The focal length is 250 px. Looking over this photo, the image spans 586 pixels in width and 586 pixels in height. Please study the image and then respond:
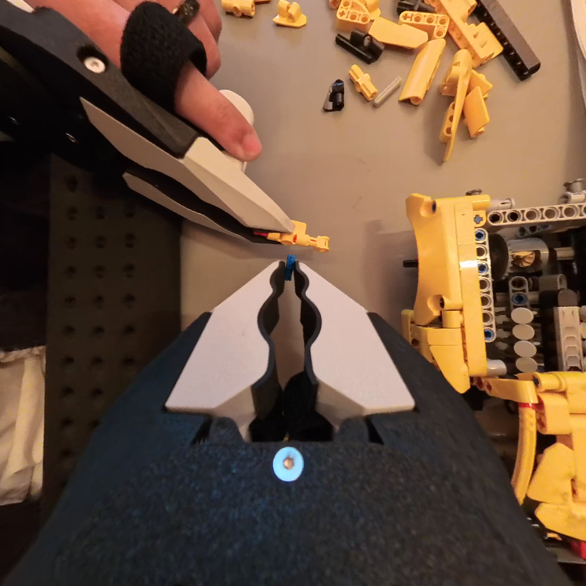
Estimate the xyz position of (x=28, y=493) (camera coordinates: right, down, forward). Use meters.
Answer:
(-0.221, 0.167, 0.211)

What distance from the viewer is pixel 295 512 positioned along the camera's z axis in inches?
1.72

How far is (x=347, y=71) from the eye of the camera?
0.586 feet

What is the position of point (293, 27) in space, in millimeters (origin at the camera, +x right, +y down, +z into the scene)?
(0, -196, 185)

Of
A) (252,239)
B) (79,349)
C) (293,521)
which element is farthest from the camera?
(79,349)

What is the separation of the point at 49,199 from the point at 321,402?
267mm

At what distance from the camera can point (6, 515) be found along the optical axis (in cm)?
17.8

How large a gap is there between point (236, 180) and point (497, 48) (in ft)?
0.64

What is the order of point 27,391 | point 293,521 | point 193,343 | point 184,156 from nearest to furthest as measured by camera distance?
point 293,521
point 193,343
point 184,156
point 27,391

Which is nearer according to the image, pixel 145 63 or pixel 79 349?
pixel 145 63

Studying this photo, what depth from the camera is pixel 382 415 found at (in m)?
0.06

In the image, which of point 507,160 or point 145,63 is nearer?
point 145,63

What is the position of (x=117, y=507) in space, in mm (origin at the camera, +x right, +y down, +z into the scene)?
(-31, 38, 44)

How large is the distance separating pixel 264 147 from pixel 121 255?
0.13 metres

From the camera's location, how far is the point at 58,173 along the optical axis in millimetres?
184

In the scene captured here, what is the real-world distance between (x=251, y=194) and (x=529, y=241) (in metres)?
0.15

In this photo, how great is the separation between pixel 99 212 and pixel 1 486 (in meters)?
0.23

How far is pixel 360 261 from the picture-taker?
174mm

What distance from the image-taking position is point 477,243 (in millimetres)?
123

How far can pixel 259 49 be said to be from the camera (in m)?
0.19

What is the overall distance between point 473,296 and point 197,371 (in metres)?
0.12

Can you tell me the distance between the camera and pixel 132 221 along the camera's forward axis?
17.5 centimetres

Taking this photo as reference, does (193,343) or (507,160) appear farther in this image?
(507,160)
